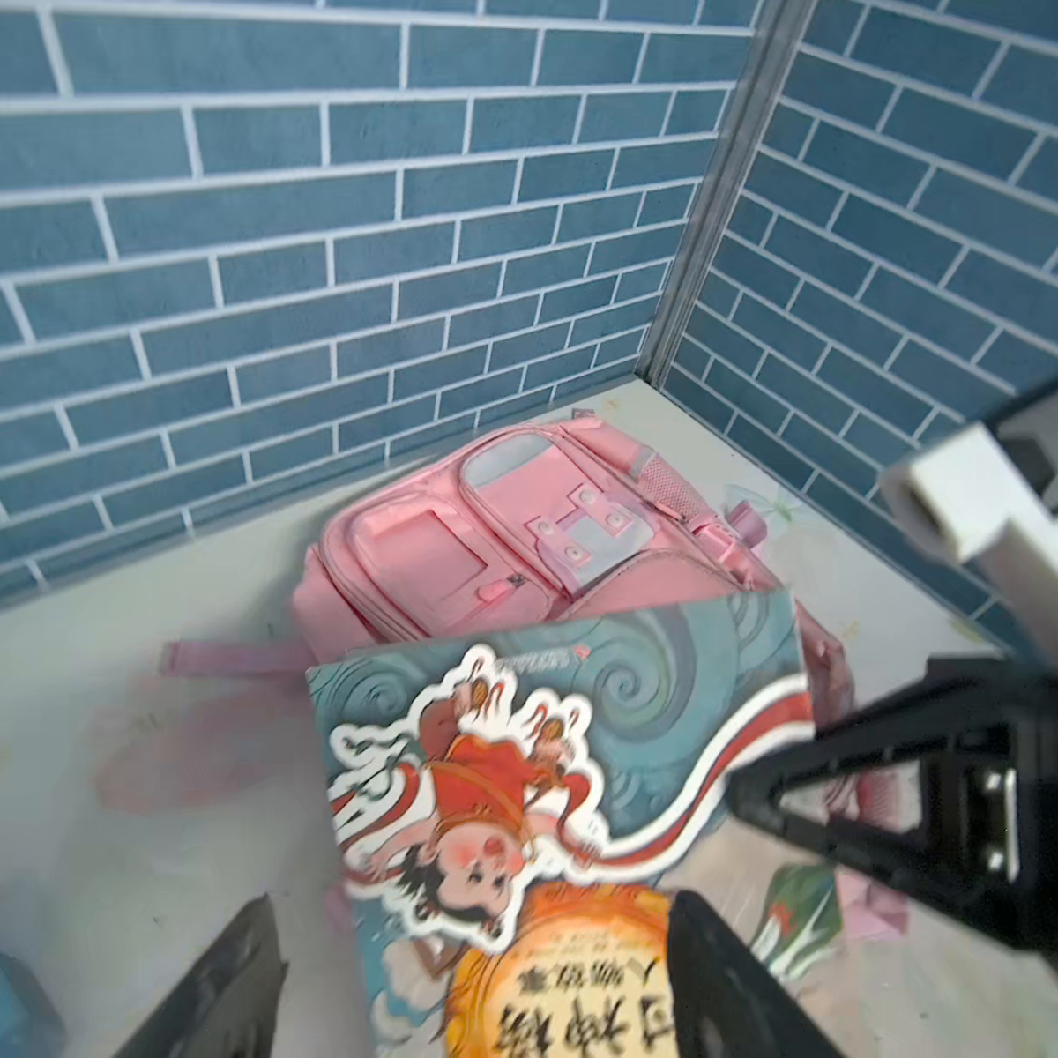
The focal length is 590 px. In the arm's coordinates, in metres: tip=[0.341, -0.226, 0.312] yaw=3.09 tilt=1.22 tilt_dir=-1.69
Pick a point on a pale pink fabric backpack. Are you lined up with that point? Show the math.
Pale pink fabric backpack: at (442, 548)
Going straight down, the gripper lands at: (406, 1023)
Gap right in the picture ≈ 0.015 m
Gap up in the picture ≈ 0.307 m
Picture right, in the arm's axes = (cos(yaw), sin(yaw)) = (cos(3.09), sin(3.09)) = (-0.999, 0.052)
Picture up, in the arm's axes = (-sin(yaw), cos(yaw)) = (-0.052, -0.999)
Move = gap right · picture right + gap up · picture up = 0.015 · (-0.999, 0.052) + 0.307 · (-0.052, -0.999) = (-0.031, -0.306) m
Goal = tip + move = (0.341, -0.226) + (-0.031, -0.306) = (0.310, -0.532) m
Distance to move = √((-0.031)² + (-0.306)²) = 0.308 m
Lined up (within 0.02 m)? 0.308 ≥ 0.02, so no
